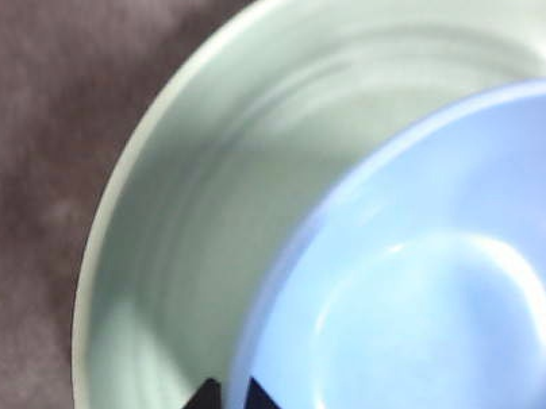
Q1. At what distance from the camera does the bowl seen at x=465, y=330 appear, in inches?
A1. That's 6.6 in.

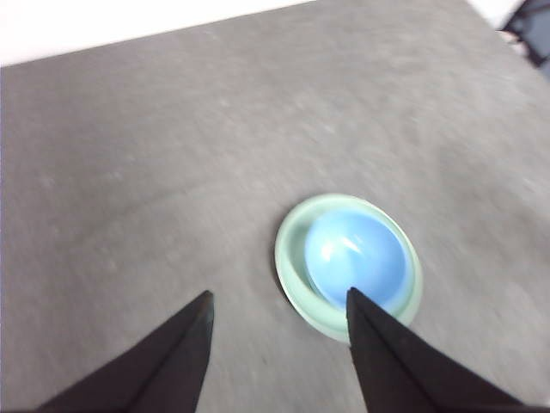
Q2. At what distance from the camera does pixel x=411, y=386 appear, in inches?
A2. That's 3.0 in.

